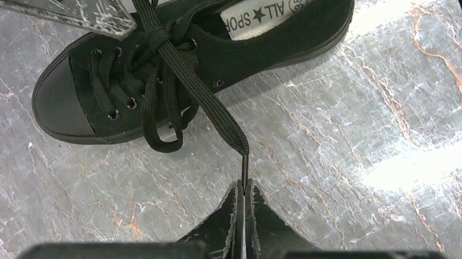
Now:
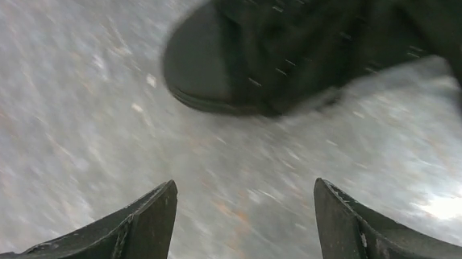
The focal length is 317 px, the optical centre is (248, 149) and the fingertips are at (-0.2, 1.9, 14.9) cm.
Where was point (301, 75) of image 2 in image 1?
[144, 108]
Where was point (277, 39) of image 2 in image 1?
[119, 82]
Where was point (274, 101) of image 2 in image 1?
[130, 131]
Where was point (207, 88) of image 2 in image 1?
[75, 127]
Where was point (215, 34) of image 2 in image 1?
[71, 81]
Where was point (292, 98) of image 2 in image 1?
[144, 125]
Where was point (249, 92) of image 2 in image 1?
[108, 125]
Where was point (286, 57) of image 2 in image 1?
[130, 96]
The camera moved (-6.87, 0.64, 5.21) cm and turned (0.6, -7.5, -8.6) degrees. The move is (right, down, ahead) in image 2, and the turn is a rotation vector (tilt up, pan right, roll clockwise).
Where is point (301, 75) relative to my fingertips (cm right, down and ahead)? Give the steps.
Same point in image 1: (144, 108)
Lens distortion: small
Without the rotation = (144, 108) rotated by (-0.6, 7.5, 8.6) degrees = (195, 101)
Shift in x = 195 − 301 = -106 px
Pixels from centre = 195 − 248 = -53 px
Depth = (focal length × move right − pixels from centre × move ahead) ÷ shift = (317 × (-6.87) − (-53) × 5.21) ÷ (-106) = (-2177.79 − (-276.13)) ÷ (-106) = -1901.66 ÷ (-106) = 17.9 cm
Right of the camera = (x − centre x) × depth ÷ focal length = (301 − 248) × 17.9 ÷ 317 = 3.0 cm
Down from the camera = (y − centre y) × depth ÷ focal length = (75 − 149) × 17.9 ÷ 317 = -4.2 cm
Offset = (right, down, depth) − fingertips = (3.0, -4.2, 17.9) − (-0.2, 1.9, 14.9) = (3.2, -6.1, 3.0) cm
Between the fingers? no
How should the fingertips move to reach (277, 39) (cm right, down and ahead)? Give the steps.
Same point in image 1: (119, 82)
Lens distortion: small
Without the rotation = (119, 82) rotated by (-0.6, 7.5, 8.6) degrees = (176, 73)
Shift in x = 176 − 277 = -101 px
Pixels from centre = 176 − 248 = -72 px
Depth = (focal length × move right − pixels from centre × move ahead) ÷ shift = (317 × (-6.87) − (-72) × 5.21) ÷ (-101) = (-2177.79 − (-375.12)) ÷ (-101) = -1802.67 ÷ (-101) = 17.8 cm
Right of the camera = (x − centre x) × depth ÷ focal length = (277 − 248) × 17.8 ÷ 317 = 1.6 cm
Down from the camera = (y − centre y) × depth ÷ focal length = (39 − 149) × 17.8 ÷ 317 = -6.2 cm
Offset = (right, down, depth) − fingertips = (1.6, -6.2, 17.8) − (-0.2, 1.9, 14.9) = (1.8, -8.1, 2.9) cm
Between the fingers? no
